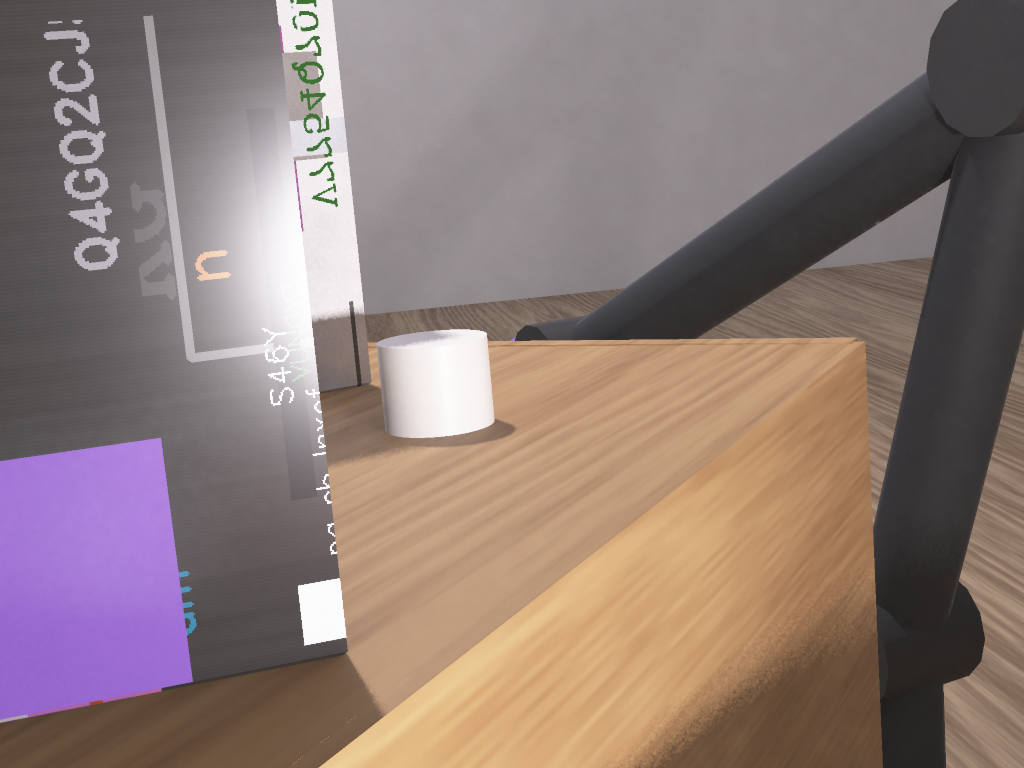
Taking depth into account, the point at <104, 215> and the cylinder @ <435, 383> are 175 mm apart.
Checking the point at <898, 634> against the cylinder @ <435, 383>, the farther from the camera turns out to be the point at <898, 634>.
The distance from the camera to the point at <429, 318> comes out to 3032 mm.
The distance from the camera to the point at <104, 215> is 203 mm.
